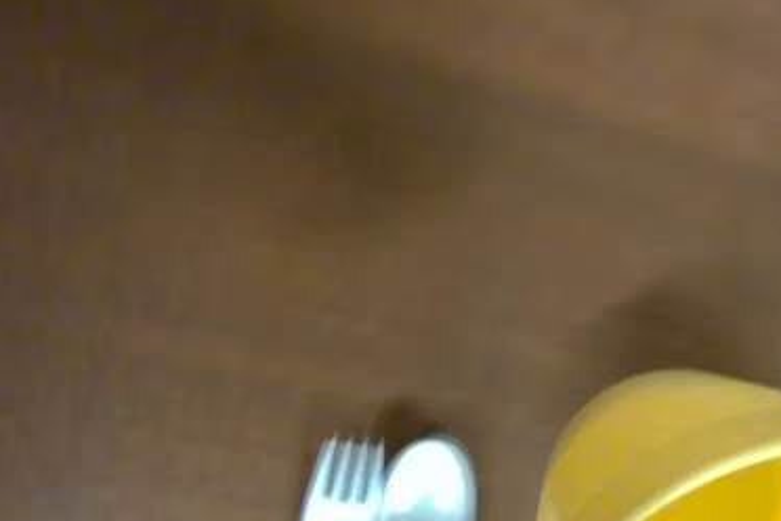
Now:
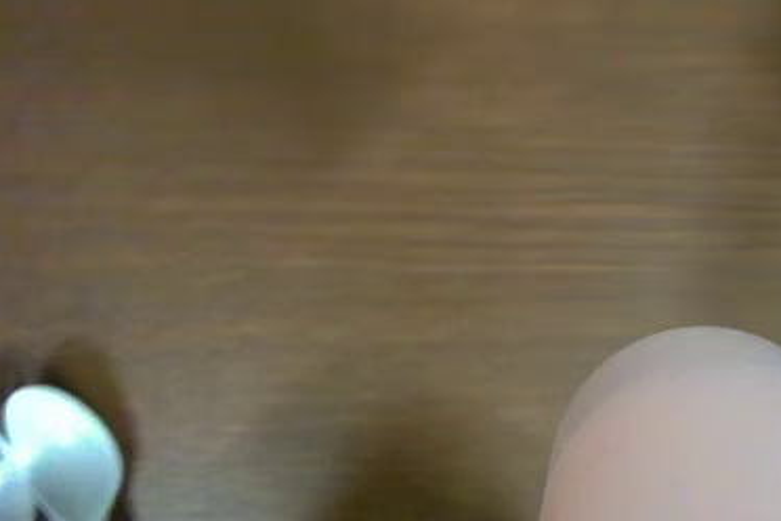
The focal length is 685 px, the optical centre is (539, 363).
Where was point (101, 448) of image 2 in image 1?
[459, 514]
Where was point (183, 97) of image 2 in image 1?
[639, 246]
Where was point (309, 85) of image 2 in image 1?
[732, 263]
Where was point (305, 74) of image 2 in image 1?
[732, 255]
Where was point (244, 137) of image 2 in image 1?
[673, 287]
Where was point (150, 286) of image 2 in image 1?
[556, 382]
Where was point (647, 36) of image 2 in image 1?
out of view
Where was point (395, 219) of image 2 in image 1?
[763, 380]
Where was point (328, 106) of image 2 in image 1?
[741, 282]
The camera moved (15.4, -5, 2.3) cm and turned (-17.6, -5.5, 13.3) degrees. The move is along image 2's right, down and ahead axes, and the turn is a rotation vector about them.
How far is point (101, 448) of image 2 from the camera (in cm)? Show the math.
Match in image 1: (459, 514)
Lens distortion: small
Without the rotation = (459, 514) rotated by (17.6, 5.5, -13.3) degrees = (538, 309)
Shift in x = 538 - 101 = 437 px
Pixels from centre = 538 - 539 = -1 px
Depth = (focal length * move right - pixels from centre * move ahead) / shift = (685 * 15.4 - (-1) * 2.3) / 437 = (10549 - (-2.3)) / 437 = 10551.3 / 437 = 24.1 cm
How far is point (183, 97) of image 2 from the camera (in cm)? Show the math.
Match in image 1: (639, 246)
Lens distortion: small
Without the rotation = (639, 246) rotated by (17.6, 5.5, -13.3) degrees = (662, -25)
Shift in x = 662 - 183 = 479 px
Pixels from centre = 662 - 539 = 123 px
Depth = (focal length * move right - pixels from centre * move ahead) / shift = (685 * 15.4 - 123 * 2.3) / 479 = (10549 - 282.9) / 479 = 10266.1 / 479 = 21.4 cm
